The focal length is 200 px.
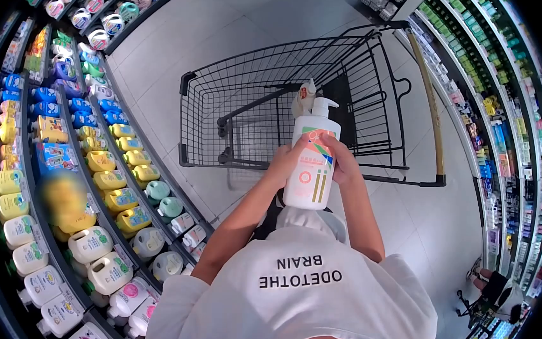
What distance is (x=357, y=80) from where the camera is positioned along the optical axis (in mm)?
566

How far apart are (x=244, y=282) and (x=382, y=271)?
18.3cm

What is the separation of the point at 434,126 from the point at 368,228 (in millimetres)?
341

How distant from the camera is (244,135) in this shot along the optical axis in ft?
2.937

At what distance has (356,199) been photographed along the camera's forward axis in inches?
14.52

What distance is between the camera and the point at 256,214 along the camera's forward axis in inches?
14.98

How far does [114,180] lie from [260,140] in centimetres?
78.0

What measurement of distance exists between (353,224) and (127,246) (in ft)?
2.622

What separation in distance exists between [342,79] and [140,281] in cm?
108.6

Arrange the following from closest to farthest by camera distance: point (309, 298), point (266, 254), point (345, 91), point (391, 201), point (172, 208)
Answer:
point (309, 298) < point (266, 254) < point (345, 91) < point (172, 208) < point (391, 201)

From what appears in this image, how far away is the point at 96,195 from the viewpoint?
57.2 cm

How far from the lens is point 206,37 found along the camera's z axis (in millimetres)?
1348

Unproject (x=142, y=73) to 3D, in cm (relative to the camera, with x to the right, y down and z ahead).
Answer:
(-119.3, -90.8, 137.3)

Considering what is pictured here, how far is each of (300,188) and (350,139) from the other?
352mm

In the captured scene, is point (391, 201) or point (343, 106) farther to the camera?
point (391, 201)

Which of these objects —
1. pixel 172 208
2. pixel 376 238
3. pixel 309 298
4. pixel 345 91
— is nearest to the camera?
pixel 309 298

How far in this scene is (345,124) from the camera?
2.148 feet

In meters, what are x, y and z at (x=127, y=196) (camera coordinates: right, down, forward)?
(-0.749, 0.138, 0.813)

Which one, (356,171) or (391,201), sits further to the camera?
(391,201)

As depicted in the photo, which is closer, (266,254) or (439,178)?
(266,254)

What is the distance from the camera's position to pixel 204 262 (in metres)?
0.331

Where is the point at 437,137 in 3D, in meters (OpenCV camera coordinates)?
(0.452, -0.091, 0.378)

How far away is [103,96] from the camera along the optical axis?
3.348 feet
